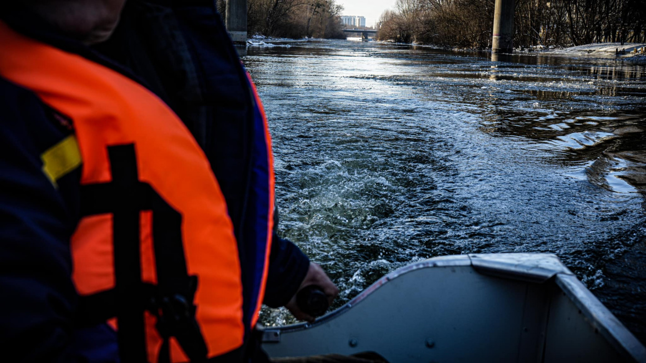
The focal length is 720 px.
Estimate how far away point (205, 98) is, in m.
1.403
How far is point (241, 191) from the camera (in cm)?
142.7
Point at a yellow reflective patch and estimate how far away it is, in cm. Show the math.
Location: (61, 159)
Edges: (47, 177), (76, 137)
Span in pixels = sqrt((76 - 47)^2 + (177 - 137)^2) = 49 px
Actual span ≈ 8.0 cm
Distance from the camera = focal length * actual span / span in pixels = 720 * 8.0 / 49 = 117.6 cm
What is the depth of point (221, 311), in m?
1.333
